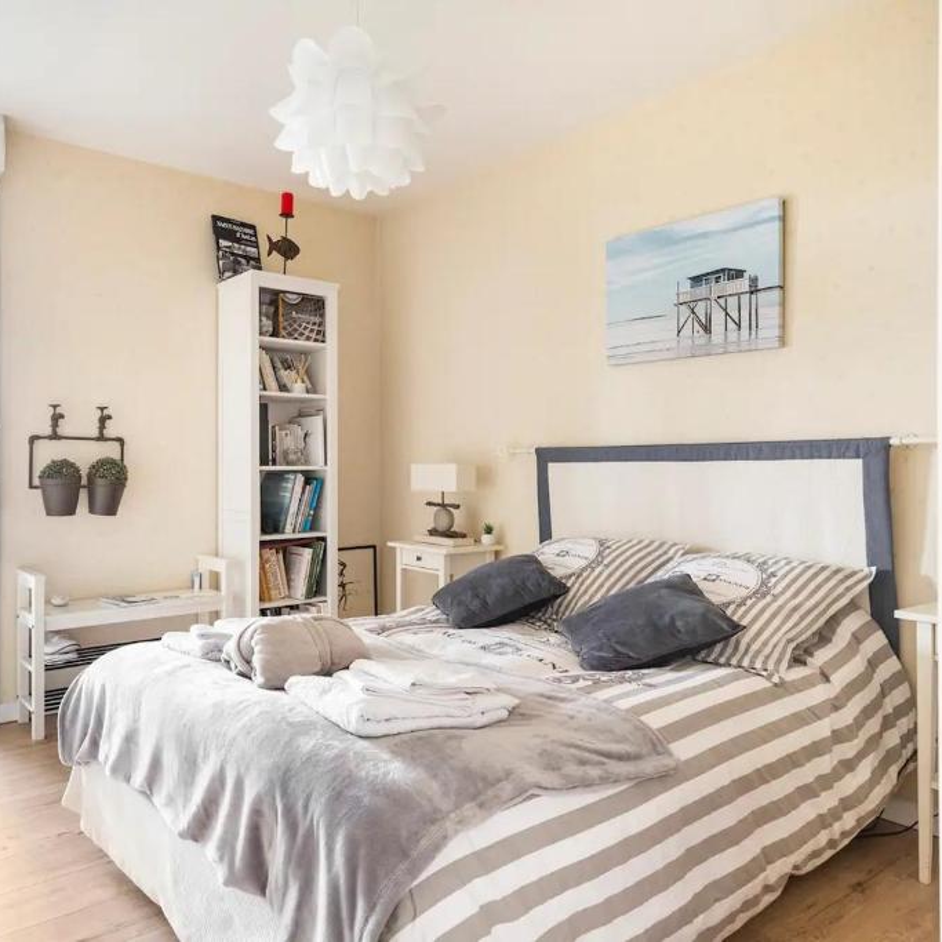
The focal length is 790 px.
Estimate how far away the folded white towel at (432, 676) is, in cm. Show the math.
Endpoints: (351, 672), (489, 679)
Physical span ≈ 32.9 cm
Span in pixels = √((489 - 351)² + (679 - 672)²) = 138 px
Depth = focal length × physical span / span in pixels = 790 × 32.9 / 138 = 188.3 cm
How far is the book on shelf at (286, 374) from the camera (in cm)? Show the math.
Endpoints: (259, 371), (310, 371)
Physical span ≈ 26.3 cm
Span in pixels = 310 - 259 = 51 px
Depth = focal length × physical span / span in pixels = 790 × 26.3 / 51 = 407.4 cm
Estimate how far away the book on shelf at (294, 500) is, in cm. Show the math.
Endpoints: (298, 474), (288, 533)
Physical span ≈ 30.7 cm
Span in pixels = √((298 - 288)² + (533 - 474)²) = 60 px
Depth = focal length × physical span / span in pixels = 790 × 30.7 / 60 = 404.2 cm
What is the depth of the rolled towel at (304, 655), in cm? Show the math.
Endpoints: (225, 664), (353, 628)
Physical span ≈ 35.6 cm
Span in pixels = √((353 - 225)² + (664 - 628)²) = 133 px
Depth = focal length × physical span / span in pixels = 790 × 35.6 / 133 = 211.5 cm
